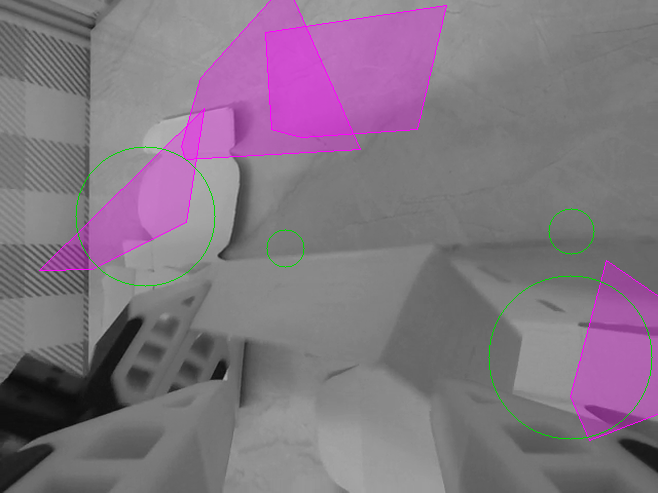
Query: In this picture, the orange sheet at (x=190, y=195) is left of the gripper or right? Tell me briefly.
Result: Relative to the end effector, the orange sheet at (x=190, y=195) falls on the left.
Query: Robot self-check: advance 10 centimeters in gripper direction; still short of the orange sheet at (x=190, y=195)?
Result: yes
